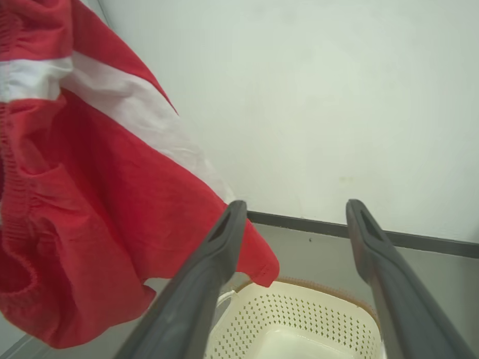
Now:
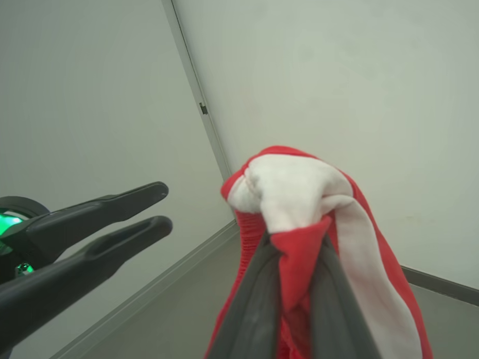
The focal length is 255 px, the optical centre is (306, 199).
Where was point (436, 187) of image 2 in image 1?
[362, 145]
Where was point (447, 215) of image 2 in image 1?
[374, 170]
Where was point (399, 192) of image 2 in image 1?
[333, 154]
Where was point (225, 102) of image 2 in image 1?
hidden
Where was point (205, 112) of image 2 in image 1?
hidden
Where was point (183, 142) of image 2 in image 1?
hidden
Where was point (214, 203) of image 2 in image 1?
hidden
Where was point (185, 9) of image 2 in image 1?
out of view
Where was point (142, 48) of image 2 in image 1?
hidden
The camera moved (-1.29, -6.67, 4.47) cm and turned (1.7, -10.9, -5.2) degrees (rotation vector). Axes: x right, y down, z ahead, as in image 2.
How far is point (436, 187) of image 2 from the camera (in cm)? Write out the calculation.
In image 1: (362, 145)
Lens distortion: small
With the camera's turn undone = (362, 145) rotated by (-1.7, 10.9, 5.2) degrees = (420, 158)
Parallax in y = 158 - 187 = -29 px
Pixels from centre = 158 - 199 = -41 px
Depth = (focal length * move down - pixels from centre * move ahead) / parallax = (255 * (-6.67) - (-41) * 4.47) / (-29) = (-1700.85 - (-183.27)) / (-29) = -1517.58 / (-29) = 52.3 cm
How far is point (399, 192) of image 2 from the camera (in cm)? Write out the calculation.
In image 1: (333, 154)
Lens distortion: small
With the camera's turn undone = (333, 154) rotated by (-1.7, 10.9, 5.2) degrees = (387, 165)
Parallax in y = 165 - 192 = -27 px
Pixels from centre = 165 - 199 = -34 px
Depth = (focal length * move down - pixels from centre * move ahead) / parallax = (255 * (-6.67) - (-34) * 4.47) / (-27) = (-1700.85 - (-151.98)) / (-27) = -1548.87 / (-27) = 57.4 cm
